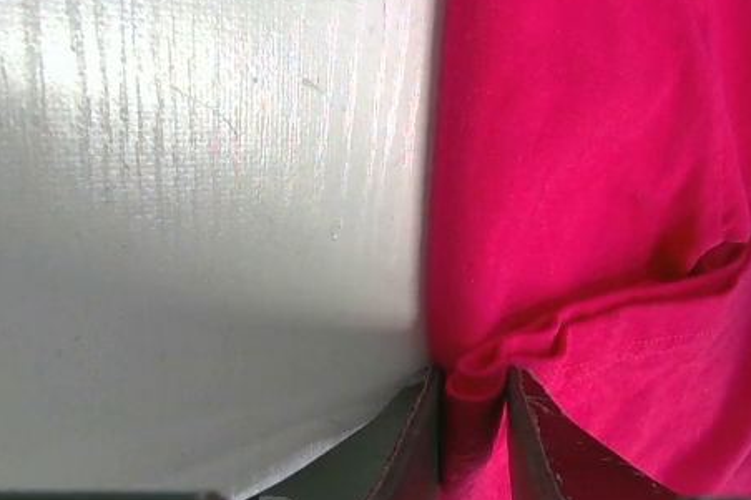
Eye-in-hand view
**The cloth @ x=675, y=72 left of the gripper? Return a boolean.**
False

